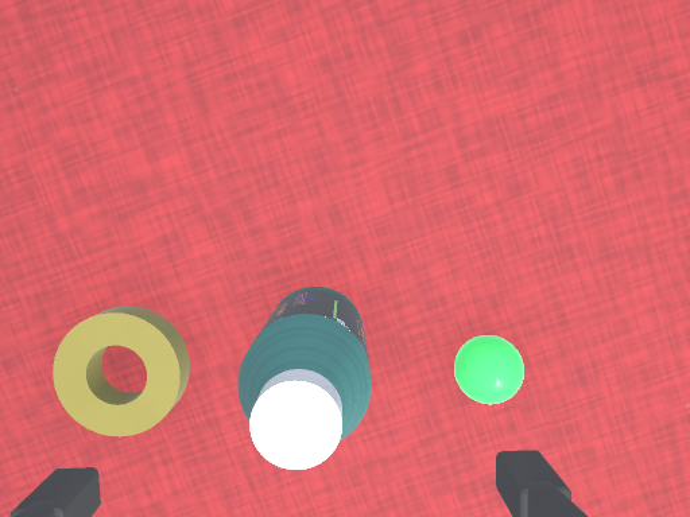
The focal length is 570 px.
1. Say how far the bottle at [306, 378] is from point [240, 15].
~20.6 centimetres
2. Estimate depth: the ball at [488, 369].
~28.2 centimetres
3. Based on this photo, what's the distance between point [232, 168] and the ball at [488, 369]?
~16.9 centimetres
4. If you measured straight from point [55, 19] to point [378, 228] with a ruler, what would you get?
~20.2 centimetres
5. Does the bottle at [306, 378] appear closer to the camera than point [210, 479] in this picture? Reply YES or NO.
YES
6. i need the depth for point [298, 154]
~30.6 centimetres
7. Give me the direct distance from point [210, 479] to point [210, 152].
~18.3 centimetres
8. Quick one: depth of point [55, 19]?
~29.9 centimetres
